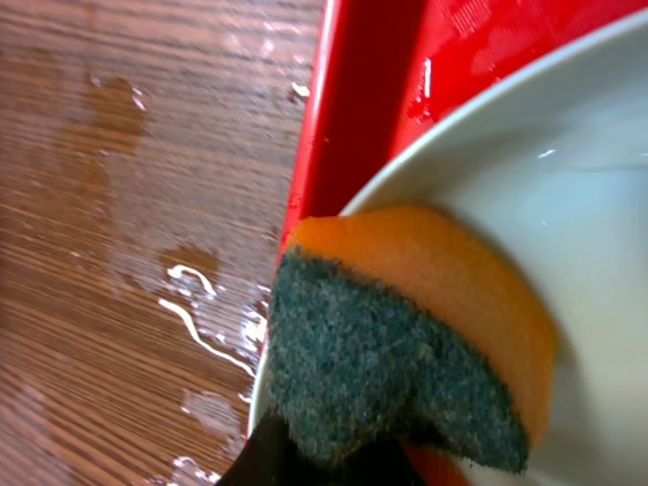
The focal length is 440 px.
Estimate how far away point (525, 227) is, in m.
0.088
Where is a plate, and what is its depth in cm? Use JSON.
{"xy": [590, 162], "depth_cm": 8.1}
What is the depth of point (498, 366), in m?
0.078
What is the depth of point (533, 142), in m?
0.081
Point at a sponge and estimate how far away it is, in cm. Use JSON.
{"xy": [413, 336], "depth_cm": 7.2}
